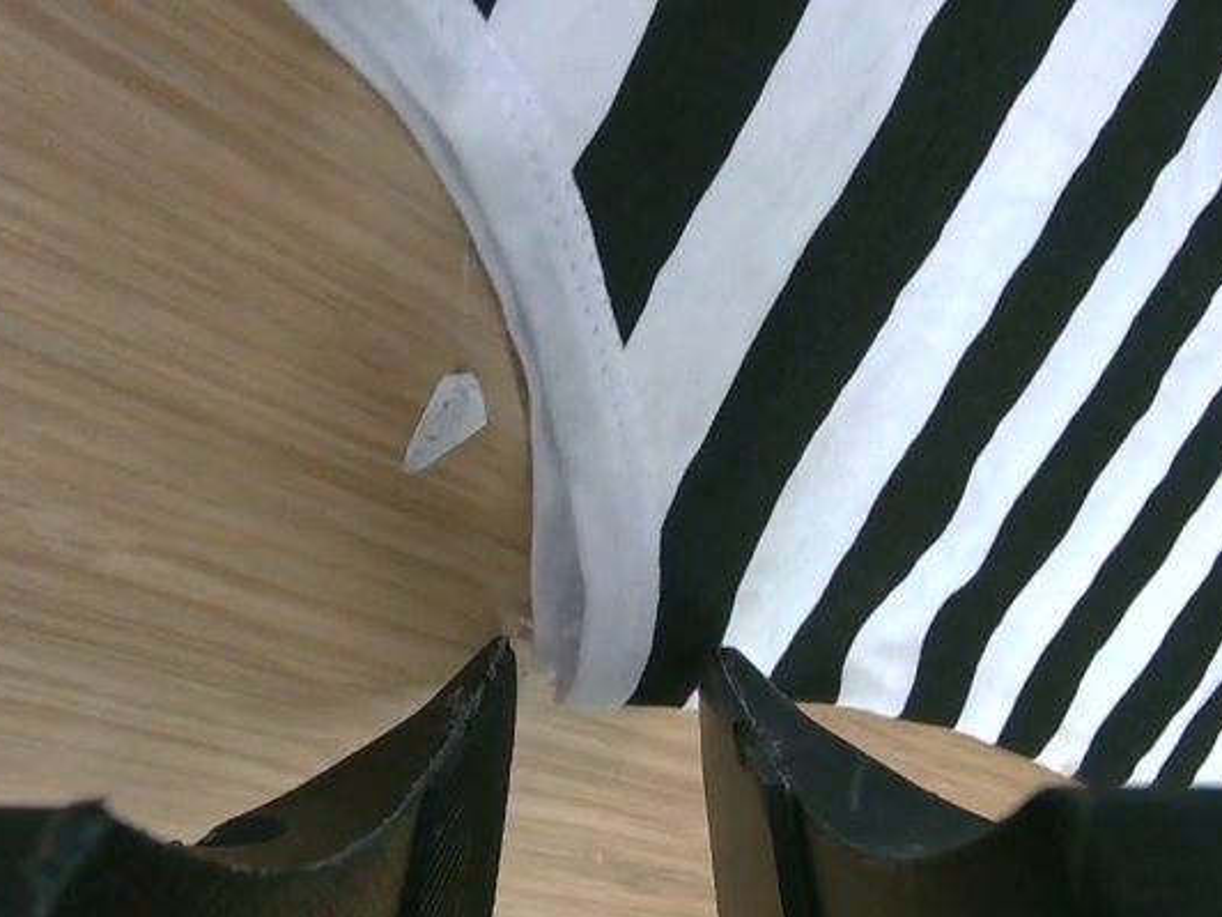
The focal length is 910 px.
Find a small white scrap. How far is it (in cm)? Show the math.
Location: (449, 419)
Edges: (430, 466), (475, 376)
Apparent size = sqrt((475 - 430)^2 + (466 - 376)^2) = 101 px
Physical size ≈ 1.5 cm
Distance from the camera = focal length * physical size / apparent size = 910 * 1.5 / 101 = 13.5 cm
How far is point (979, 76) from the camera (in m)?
0.140
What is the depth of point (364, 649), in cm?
14.0
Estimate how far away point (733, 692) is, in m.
0.120
